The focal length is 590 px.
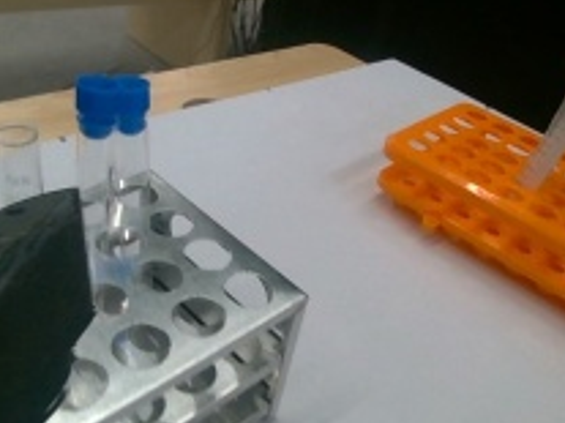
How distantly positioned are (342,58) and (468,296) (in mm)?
410

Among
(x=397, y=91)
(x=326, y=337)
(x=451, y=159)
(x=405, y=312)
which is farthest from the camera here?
(x=397, y=91)

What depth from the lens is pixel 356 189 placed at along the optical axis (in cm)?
43.1

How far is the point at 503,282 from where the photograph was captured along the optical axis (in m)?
0.372

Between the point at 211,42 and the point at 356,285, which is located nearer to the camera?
the point at 356,285

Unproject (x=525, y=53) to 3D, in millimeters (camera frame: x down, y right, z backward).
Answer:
(-317, 487, -1173)

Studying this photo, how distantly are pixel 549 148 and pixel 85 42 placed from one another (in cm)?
211.7

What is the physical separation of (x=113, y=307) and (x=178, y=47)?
6.435ft

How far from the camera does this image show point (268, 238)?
1.203 ft

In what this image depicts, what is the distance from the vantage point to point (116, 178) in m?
0.244

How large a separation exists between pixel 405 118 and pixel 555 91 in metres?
0.748

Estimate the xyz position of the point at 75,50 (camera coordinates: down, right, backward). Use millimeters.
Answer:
(-584, -750, -2146)

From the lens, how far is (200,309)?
0.212 metres

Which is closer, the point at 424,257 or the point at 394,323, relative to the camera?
the point at 394,323

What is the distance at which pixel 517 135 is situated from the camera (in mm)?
438

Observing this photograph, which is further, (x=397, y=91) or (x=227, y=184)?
(x=397, y=91)

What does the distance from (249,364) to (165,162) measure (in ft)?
0.713

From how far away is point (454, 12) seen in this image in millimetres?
1274

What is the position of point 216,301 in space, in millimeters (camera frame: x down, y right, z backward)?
(32, -23, -212)

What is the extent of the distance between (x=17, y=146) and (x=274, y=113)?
32.3cm

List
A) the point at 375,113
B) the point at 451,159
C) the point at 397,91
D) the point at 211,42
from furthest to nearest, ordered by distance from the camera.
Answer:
the point at 211,42
the point at 397,91
the point at 375,113
the point at 451,159

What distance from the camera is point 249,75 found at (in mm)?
609

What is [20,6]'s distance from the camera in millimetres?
1499
